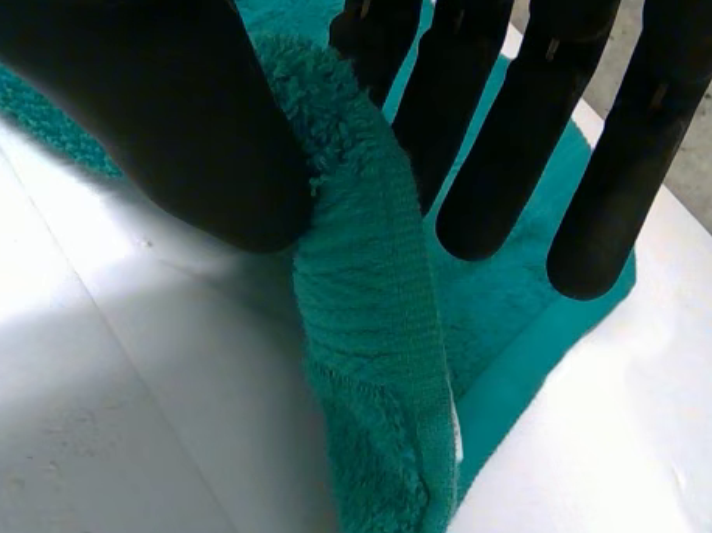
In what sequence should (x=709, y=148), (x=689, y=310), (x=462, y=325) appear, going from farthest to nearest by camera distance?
(x=709, y=148) > (x=689, y=310) > (x=462, y=325)

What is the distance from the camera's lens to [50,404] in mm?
133

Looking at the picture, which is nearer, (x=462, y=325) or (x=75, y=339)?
(x=75, y=339)

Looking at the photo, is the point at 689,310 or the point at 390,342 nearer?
the point at 390,342

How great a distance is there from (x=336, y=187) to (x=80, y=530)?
8.7 centimetres

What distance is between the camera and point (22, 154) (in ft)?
0.538

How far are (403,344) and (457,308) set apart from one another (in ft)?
0.391

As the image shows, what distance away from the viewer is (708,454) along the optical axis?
264 millimetres

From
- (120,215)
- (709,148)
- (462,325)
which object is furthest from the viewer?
(709,148)

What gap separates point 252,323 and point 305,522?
0.053 m

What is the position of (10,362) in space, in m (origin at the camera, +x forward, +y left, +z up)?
(0.135, 0.074, -0.021)

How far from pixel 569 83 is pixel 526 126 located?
1.3cm

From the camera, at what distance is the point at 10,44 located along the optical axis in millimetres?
57

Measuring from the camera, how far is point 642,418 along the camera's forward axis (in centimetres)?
25.5

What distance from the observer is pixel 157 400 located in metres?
0.144

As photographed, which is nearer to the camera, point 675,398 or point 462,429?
point 462,429

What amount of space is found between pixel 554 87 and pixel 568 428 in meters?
0.145

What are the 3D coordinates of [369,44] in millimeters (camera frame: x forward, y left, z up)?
(130, -3, 47)

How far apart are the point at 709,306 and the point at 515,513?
27.9 cm

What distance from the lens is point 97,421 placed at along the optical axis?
0.136 meters

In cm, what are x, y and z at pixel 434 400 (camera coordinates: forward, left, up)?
(11.9, -1.5, -2.6)

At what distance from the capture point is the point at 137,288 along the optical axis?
0.518 feet

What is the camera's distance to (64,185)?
16.5 centimetres
